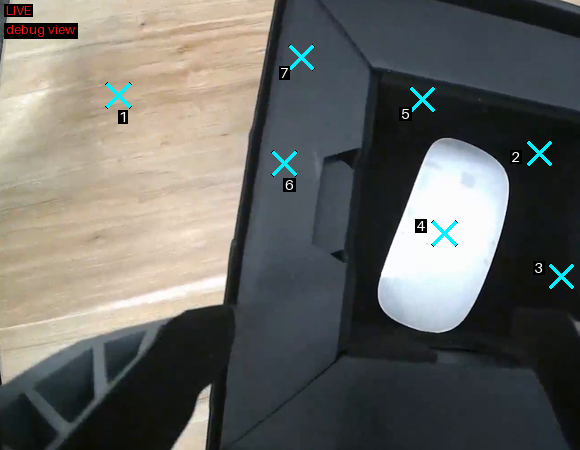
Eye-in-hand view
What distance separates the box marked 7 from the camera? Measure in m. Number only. 0.183
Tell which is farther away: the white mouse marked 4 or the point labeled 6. white mouse marked 4
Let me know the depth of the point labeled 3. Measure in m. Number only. 0.209
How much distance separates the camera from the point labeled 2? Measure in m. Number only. 0.227
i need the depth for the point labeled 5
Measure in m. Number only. 0.195
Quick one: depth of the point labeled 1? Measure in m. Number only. 0.327
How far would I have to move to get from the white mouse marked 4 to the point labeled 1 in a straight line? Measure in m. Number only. 0.252
